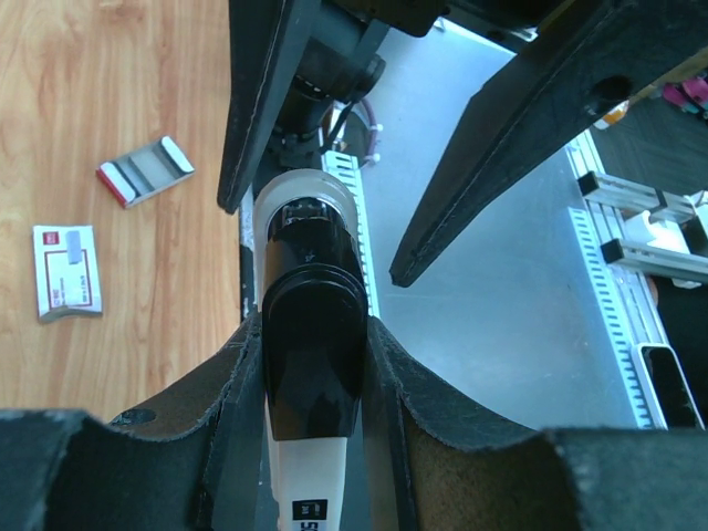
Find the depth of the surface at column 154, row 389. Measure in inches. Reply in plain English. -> Its depth is about 12.8 inches.
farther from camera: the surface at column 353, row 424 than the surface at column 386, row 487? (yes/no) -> Yes.
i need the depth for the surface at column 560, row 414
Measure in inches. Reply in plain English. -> I'd estimate 20.3 inches.
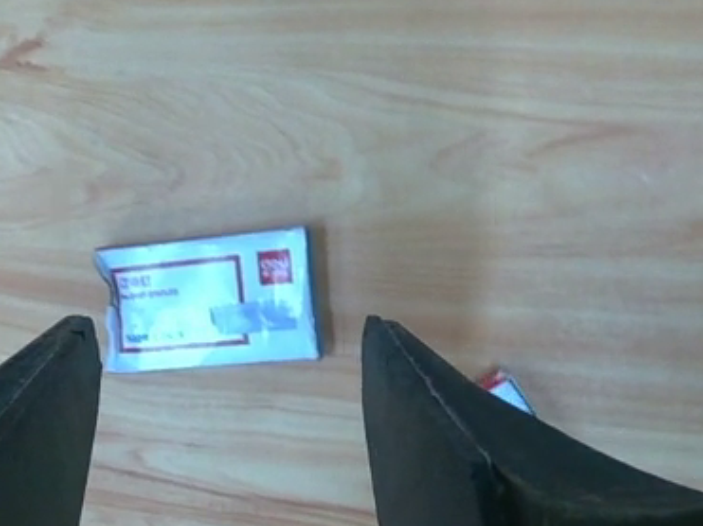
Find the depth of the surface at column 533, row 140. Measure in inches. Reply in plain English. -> Its depth is about 9.4 inches.
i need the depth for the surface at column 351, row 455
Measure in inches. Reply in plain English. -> I'd estimate 9.8 inches.
